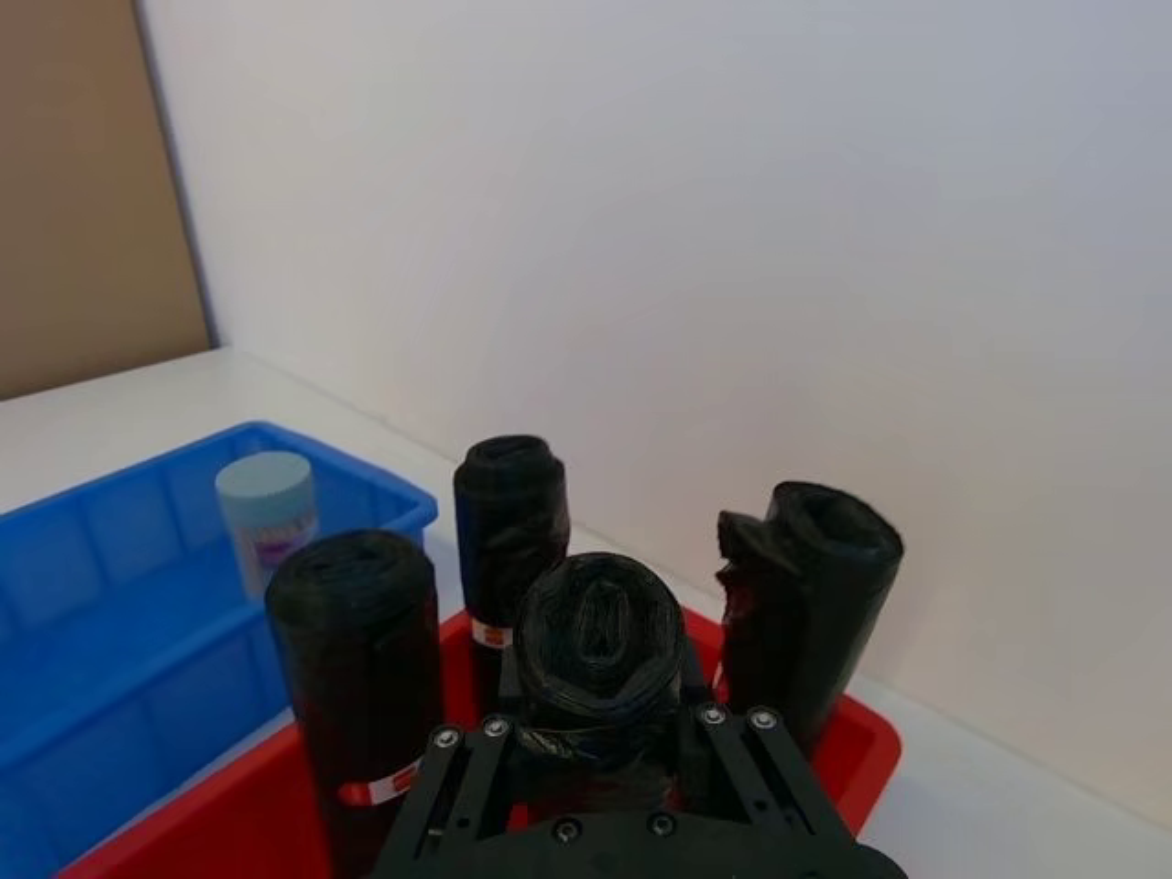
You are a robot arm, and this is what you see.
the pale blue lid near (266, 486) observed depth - 38.5 cm
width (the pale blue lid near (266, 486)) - 4.8 cm
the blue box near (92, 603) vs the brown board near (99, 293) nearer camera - the blue box
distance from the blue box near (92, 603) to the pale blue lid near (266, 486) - 13.8 cm
